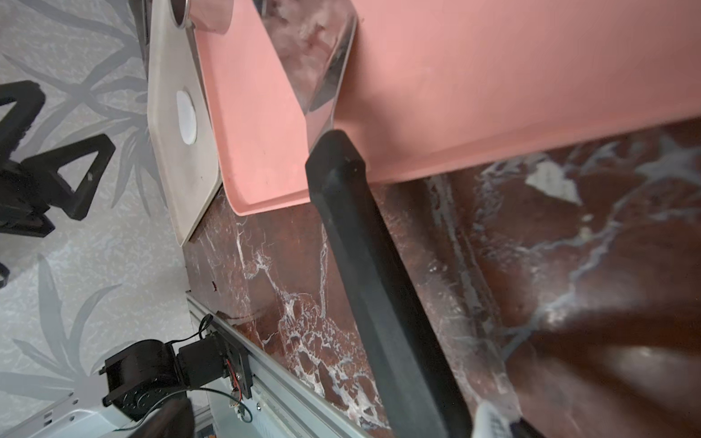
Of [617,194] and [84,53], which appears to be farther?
[84,53]

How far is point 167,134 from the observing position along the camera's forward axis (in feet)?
1.79

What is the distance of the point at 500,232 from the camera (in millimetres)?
117

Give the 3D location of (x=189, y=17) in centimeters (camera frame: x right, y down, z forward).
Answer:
(-13.1, -15.2, 24.9)

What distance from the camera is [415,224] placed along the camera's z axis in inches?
5.78

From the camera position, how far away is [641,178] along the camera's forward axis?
86 millimetres

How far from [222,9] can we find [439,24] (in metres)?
0.21

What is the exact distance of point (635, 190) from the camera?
0.09 m

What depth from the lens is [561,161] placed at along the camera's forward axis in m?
0.10

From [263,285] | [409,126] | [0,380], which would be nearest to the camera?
[409,126]

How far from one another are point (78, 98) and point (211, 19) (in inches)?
22.67

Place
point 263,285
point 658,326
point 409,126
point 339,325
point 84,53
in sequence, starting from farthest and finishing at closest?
point 84,53, point 263,285, point 339,325, point 409,126, point 658,326

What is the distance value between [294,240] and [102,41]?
0.73m

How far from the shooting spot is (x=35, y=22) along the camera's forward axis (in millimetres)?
575

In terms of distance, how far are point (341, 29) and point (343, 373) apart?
7.98 inches

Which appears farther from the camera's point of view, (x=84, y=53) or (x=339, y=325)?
(x=84, y=53)

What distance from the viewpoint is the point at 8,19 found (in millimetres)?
552

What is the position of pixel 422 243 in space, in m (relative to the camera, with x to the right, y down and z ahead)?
(0.034, 0.011, 0.146)

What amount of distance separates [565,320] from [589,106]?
6.3 centimetres

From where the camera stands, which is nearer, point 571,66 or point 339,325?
point 571,66

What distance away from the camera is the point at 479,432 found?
0.10 m

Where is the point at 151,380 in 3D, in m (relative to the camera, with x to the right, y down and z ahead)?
(-0.259, 0.196, 0.366)

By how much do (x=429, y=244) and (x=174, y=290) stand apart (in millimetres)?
741
